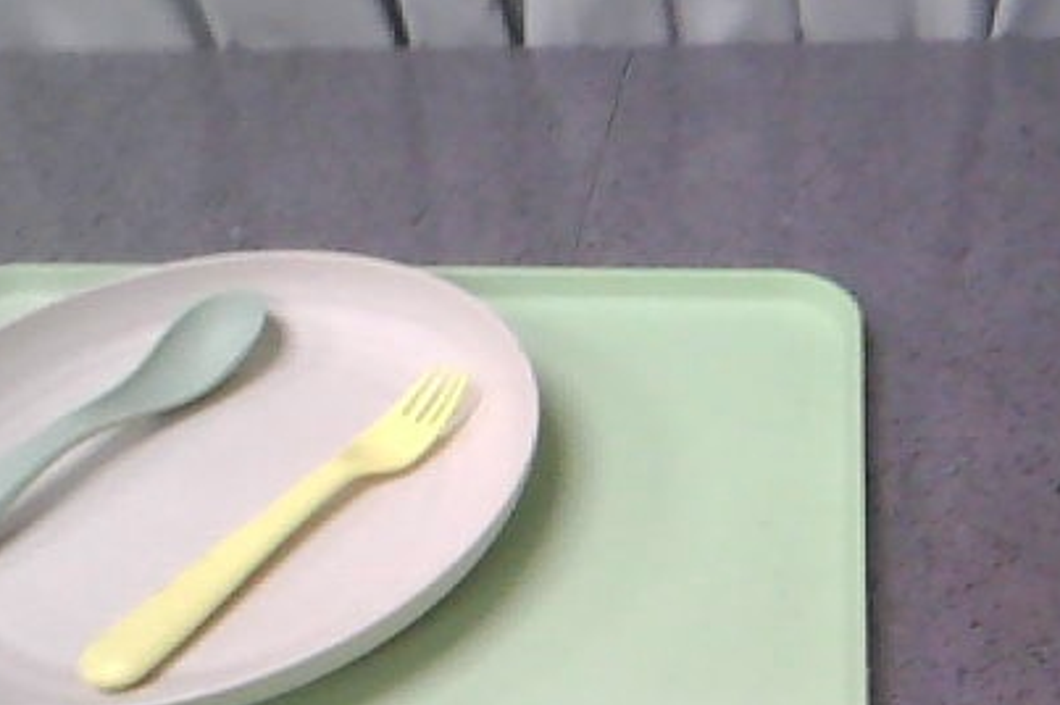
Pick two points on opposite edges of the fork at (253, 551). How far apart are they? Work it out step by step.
True size ≈ 16.6 cm
Opposite edges: (90, 683), (467, 380)
Apparent size = √((467 − 90)² + (683 − 380)²) = 484 px
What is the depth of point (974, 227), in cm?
54.6
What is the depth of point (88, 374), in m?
0.495
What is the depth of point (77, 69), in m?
0.697
